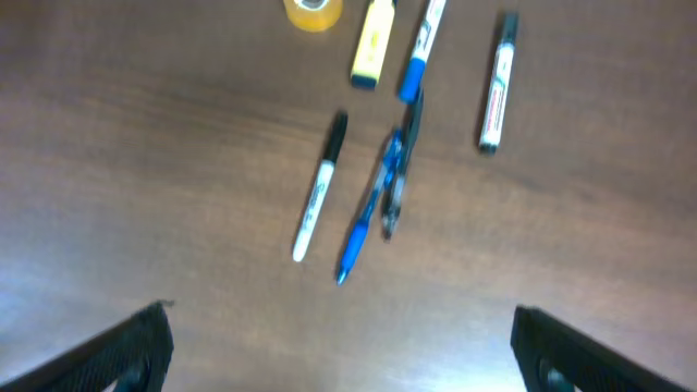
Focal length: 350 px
### What depth does the camera see the surface at (390, 376) at? Roughly is fine.
11 inches.

### The surface at (453, 167) is how far from the camera? Roughly is fine.
13 inches.

### What's the camera's distance to the surface at (193, 346)? Roughly is fine.
12 inches.

### Let me know the depth of the surface at (468, 129). Roughly is fine.
13 inches.

### Can you tell how far the surface at (674, 301) is from the camera? Roughly is fine.
12 inches.

### Quick one: depth of the surface at (346, 185)? Roughly is fine.
12 inches.

### At what distance from the camera does the surface at (552, 123) appear? Roughly is fine.
13 inches.

